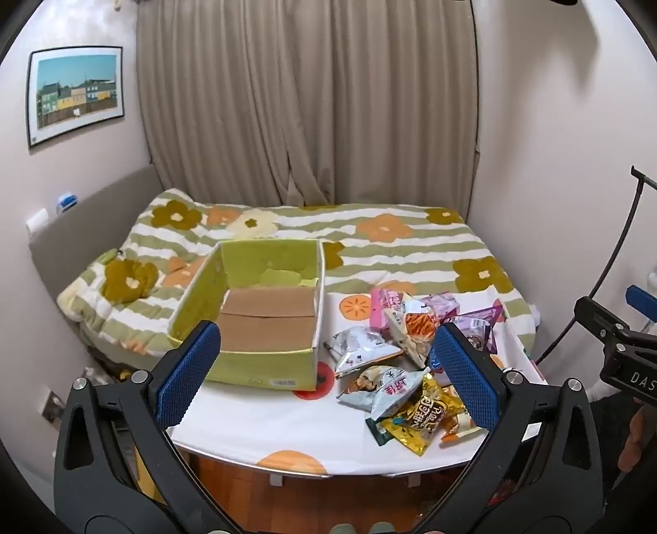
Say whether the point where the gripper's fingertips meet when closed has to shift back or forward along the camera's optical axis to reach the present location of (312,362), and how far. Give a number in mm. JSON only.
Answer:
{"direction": "forward", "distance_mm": 209}

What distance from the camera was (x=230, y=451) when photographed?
27.9 centimetres

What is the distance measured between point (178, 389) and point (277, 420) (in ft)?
1.130

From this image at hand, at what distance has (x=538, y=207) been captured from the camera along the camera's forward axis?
2.582 ft

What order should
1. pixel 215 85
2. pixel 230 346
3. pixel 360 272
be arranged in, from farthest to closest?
pixel 215 85, pixel 360 272, pixel 230 346

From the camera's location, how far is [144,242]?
1012 mm

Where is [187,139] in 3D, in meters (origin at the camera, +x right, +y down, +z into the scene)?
(-0.893, -0.731, 1.317)

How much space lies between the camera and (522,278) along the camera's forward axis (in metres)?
0.898

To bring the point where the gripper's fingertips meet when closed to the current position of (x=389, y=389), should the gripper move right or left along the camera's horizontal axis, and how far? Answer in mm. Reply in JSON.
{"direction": "right", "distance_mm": 88}

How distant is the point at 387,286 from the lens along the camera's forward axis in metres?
0.886

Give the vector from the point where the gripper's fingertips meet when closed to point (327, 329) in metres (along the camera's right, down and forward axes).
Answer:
(0.000, 0.122, 0.381)

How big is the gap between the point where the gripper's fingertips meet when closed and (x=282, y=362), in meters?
0.248

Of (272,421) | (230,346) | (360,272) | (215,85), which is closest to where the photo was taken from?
(272,421)

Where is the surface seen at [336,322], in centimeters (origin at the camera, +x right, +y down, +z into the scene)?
(1.8, 14.6, 52.8)

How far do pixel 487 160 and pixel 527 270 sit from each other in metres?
0.696

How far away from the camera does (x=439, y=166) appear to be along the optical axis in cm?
142.5

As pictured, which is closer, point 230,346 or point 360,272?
point 230,346

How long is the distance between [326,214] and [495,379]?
1349 millimetres

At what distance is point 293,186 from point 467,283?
107.8 cm

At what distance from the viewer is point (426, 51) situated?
103.3 cm

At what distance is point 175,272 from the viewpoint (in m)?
0.958

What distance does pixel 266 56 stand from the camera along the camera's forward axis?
1090mm

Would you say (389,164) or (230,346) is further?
(389,164)

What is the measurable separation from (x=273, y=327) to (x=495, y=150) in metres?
1.385

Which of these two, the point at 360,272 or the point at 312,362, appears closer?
the point at 312,362

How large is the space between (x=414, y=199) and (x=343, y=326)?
1.260 metres

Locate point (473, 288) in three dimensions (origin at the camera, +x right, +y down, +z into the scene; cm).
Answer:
(53.8, 13.1, 82.3)
